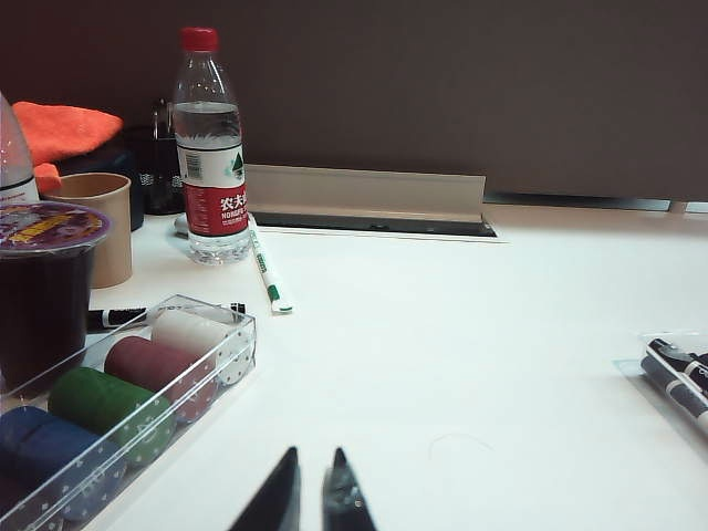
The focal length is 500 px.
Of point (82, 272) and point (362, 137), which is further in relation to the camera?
point (362, 137)

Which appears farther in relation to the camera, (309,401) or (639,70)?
(639,70)

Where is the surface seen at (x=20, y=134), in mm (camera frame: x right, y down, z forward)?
(-247, -95, 362)

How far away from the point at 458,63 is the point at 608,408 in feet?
1.58

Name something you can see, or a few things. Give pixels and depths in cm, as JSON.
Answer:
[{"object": "black-capped marker", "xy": [114, 318], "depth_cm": 41.2}, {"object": "green-and-white pen", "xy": [264, 271], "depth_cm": 51.7}]

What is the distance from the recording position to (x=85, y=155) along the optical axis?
537 mm

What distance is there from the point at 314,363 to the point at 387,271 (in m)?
0.18

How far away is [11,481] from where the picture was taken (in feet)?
0.78

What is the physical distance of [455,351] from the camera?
41.6cm

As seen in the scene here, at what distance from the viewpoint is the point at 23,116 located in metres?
0.57

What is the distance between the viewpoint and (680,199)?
0.76m

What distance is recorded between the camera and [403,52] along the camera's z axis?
0.66 metres

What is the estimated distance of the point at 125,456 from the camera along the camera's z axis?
0.904 feet

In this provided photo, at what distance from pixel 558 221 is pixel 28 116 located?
2.226 feet

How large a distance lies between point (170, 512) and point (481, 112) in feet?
2.00

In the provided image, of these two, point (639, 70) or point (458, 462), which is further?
point (639, 70)

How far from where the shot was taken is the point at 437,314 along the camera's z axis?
46.7 cm

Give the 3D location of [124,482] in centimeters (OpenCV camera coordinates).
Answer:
(-13.2, 11.9, 27.9)
